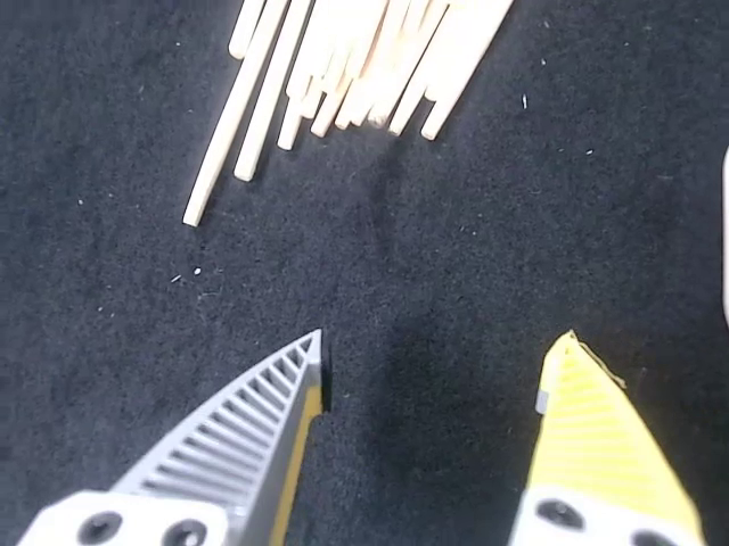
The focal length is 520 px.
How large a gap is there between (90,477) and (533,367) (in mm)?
130

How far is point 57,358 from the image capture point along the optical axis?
162 mm

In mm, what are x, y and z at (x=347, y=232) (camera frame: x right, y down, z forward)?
(-1, -10, 154)

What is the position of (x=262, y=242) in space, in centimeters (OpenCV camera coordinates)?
(-2.7, -0.7, 15.8)

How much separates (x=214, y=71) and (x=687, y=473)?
180 mm

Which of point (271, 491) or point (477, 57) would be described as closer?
point (271, 491)

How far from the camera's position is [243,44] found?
0.169 metres

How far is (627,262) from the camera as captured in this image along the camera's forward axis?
5.52 inches

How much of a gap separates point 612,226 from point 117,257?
0.148 metres

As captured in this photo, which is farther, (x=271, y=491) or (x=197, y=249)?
(x=197, y=249)

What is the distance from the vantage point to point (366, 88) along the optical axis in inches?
6.17

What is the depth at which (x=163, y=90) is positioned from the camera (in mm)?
175

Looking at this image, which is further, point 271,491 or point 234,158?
point 234,158

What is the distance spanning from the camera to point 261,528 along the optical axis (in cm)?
8.4

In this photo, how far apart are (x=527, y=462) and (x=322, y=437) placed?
0.179ft

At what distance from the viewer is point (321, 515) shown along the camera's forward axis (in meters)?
0.140

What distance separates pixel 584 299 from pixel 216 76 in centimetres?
13.4

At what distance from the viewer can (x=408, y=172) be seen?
0.509 feet

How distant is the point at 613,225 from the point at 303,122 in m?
0.095

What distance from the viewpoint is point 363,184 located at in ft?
0.513

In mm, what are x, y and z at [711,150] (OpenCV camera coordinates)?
(99, -32, 142)
